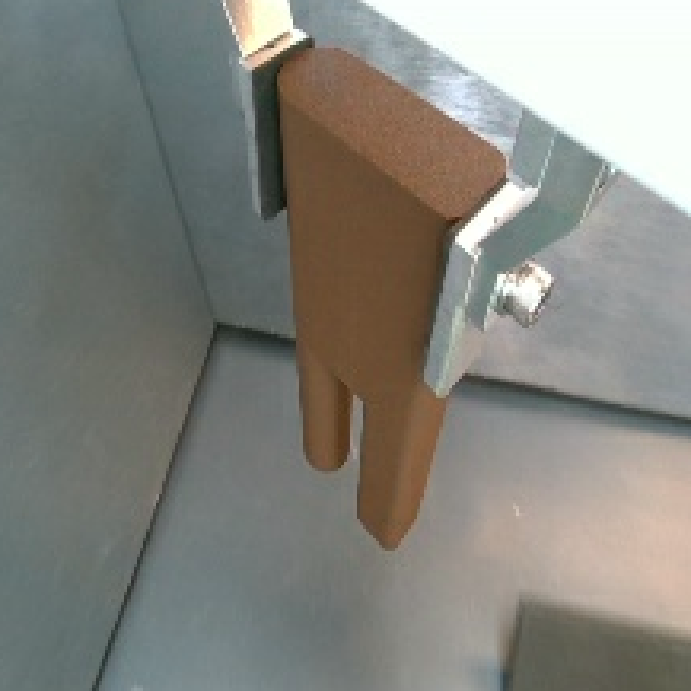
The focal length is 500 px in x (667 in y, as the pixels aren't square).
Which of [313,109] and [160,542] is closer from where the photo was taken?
[313,109]

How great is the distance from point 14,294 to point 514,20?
0.882 ft

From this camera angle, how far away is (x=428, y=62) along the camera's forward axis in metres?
0.331

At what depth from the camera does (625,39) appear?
0.064 meters

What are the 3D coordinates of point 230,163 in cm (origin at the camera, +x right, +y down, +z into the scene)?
(-8.0, -9.5, 34.8)

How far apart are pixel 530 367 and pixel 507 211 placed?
0.249 metres

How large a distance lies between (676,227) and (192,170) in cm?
31.8

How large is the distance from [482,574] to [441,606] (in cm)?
2.9

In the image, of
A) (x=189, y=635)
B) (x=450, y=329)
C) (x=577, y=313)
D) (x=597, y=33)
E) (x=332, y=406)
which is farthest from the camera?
(x=577, y=313)

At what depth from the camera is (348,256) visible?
148mm

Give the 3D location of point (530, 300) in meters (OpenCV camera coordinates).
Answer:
(0.038, -0.007, 0.105)

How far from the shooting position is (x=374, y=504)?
221 millimetres

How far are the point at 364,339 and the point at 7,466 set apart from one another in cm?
19.1

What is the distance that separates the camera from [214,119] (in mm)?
347

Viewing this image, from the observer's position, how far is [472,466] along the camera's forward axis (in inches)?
12.54

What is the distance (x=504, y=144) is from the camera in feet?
1.072

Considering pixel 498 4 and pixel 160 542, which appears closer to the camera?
pixel 498 4

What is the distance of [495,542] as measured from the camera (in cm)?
29.4

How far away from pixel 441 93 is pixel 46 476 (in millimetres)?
289

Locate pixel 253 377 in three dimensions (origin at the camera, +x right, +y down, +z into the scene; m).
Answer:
(-0.065, 0.017, 0.347)

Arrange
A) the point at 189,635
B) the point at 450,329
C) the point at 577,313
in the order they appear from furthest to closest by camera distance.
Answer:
the point at 577,313 > the point at 189,635 > the point at 450,329

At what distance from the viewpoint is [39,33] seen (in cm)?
29.9

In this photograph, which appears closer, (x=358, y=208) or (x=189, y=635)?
(x=358, y=208)
